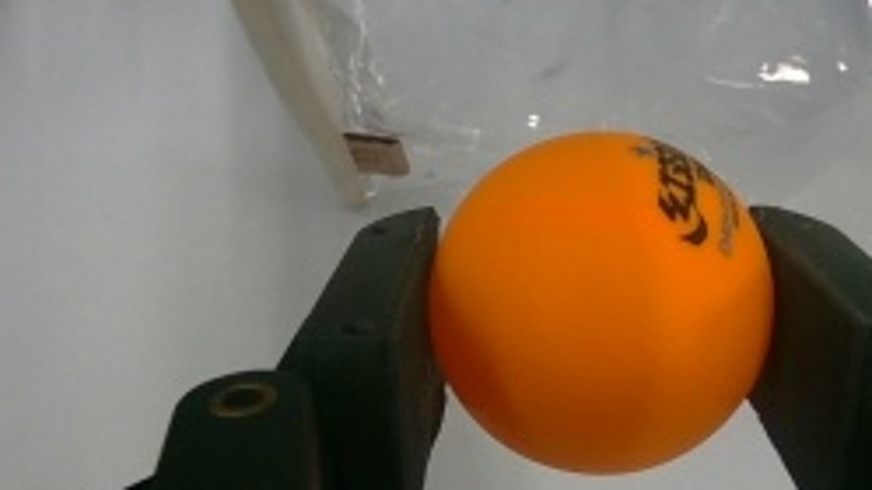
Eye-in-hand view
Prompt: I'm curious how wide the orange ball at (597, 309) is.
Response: 4.1 centimetres

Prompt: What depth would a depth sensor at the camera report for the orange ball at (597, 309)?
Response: 8.4 centimetres

